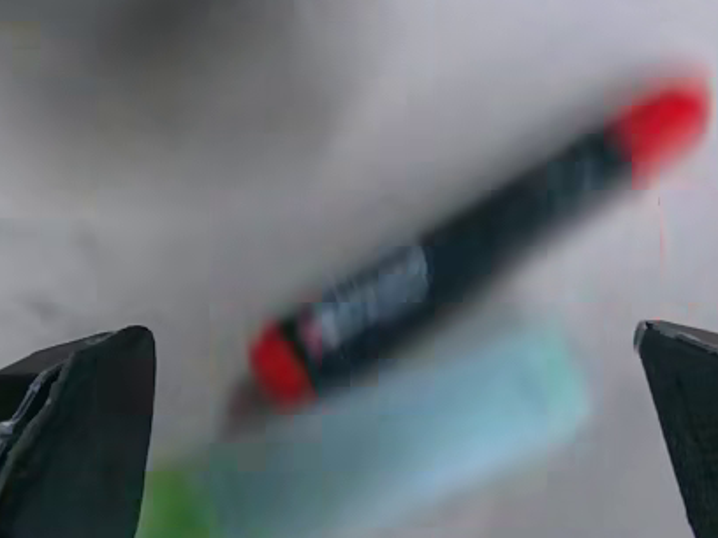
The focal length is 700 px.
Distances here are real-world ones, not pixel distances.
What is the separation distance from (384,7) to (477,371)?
9.4cm

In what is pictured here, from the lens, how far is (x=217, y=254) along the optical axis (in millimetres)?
143

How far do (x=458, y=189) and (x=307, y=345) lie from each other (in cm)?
5.0

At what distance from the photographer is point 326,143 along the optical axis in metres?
0.157

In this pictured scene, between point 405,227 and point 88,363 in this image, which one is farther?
point 405,227

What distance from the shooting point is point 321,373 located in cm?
13.6

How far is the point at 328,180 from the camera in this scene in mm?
153

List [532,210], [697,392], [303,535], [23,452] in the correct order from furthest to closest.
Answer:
1. [532,210]
2. [303,535]
3. [697,392]
4. [23,452]

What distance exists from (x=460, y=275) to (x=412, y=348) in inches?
0.76

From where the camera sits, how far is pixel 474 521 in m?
0.130

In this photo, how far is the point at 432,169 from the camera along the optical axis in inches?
6.21

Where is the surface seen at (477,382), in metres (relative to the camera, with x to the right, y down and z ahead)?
(0.023, 0.022, 0.139)

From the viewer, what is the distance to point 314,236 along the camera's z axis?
14.7cm

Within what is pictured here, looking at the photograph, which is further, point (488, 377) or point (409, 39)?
point (409, 39)

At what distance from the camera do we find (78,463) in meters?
0.069

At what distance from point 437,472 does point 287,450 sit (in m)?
0.029

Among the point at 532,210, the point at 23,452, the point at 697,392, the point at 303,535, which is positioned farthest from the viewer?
the point at 532,210

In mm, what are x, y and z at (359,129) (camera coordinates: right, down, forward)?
(0, -32, 160)

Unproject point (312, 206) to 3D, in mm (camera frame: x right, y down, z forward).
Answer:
(-10, -14, 150)

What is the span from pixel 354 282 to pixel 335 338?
0.013m

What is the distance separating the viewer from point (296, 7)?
0.558ft

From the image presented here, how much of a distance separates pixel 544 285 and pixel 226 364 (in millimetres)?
69
